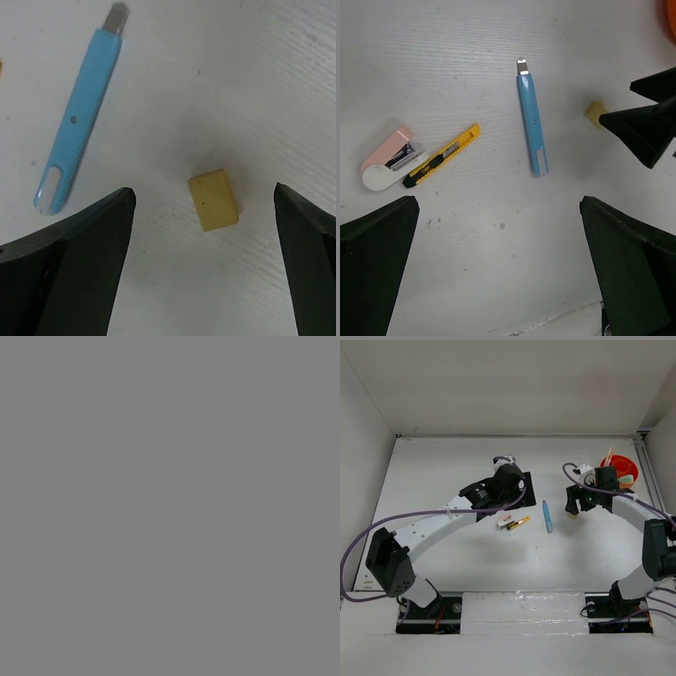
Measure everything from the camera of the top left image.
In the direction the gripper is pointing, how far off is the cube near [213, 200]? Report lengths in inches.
0.6 inches
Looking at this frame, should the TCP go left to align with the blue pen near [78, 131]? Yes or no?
Yes
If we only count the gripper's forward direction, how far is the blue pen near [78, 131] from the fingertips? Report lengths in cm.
5.5 centimetres
